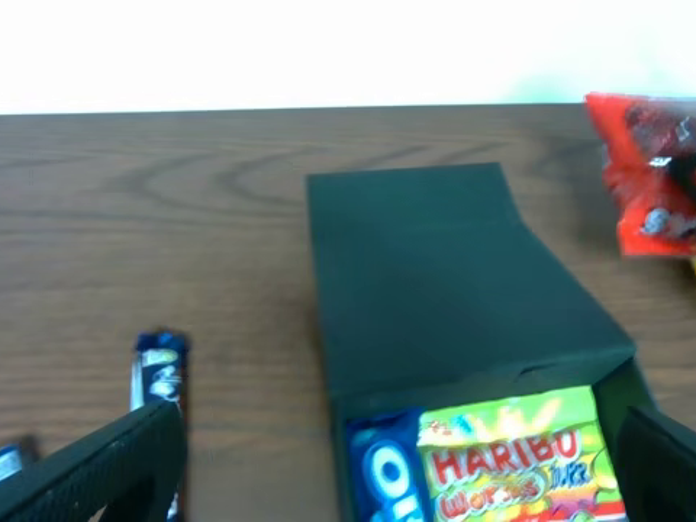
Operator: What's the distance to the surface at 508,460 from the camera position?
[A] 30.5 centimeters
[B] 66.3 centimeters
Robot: A
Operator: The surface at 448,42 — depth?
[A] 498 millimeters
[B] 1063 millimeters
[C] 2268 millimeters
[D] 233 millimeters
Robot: A
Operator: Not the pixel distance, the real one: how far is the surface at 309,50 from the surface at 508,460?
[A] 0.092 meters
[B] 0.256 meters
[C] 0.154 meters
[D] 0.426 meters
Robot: D
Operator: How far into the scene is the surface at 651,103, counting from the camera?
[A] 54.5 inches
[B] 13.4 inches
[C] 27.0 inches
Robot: B
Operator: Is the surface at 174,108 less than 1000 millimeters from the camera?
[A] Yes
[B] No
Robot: A
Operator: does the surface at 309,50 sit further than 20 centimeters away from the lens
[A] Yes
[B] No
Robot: A
